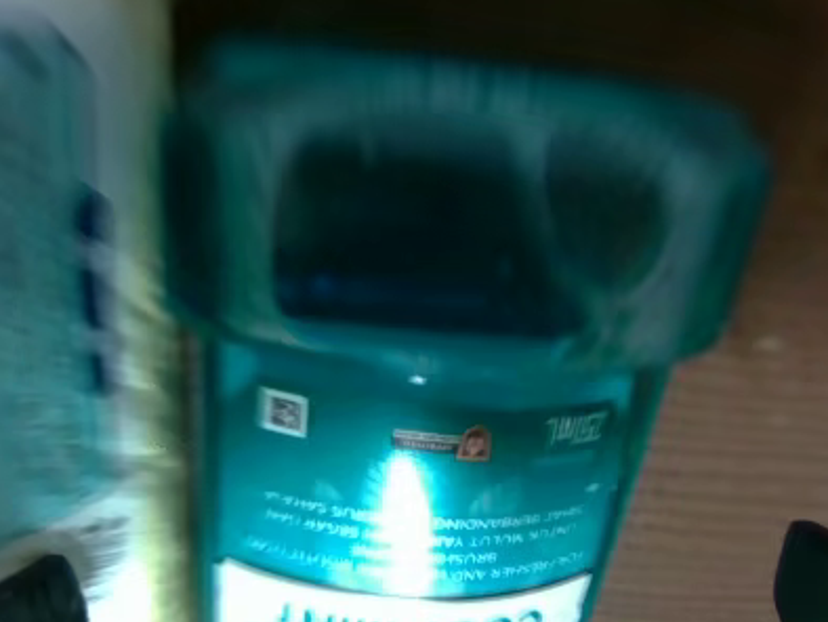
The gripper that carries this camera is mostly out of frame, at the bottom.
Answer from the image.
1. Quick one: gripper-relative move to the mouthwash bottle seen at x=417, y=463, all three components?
right: 0.0in; up: 0.8in; forward: 0.1in
